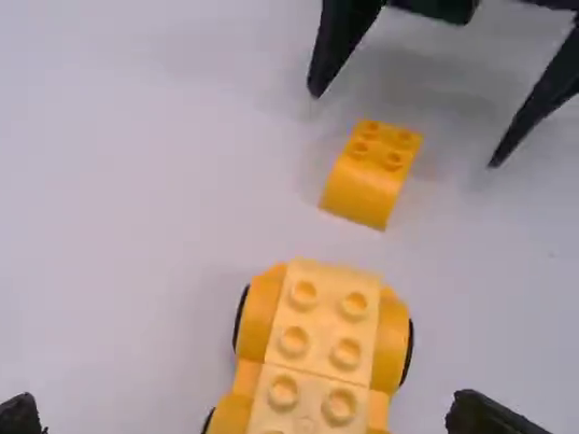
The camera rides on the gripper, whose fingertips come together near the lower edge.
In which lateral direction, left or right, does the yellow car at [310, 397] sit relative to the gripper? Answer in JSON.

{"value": "right"}

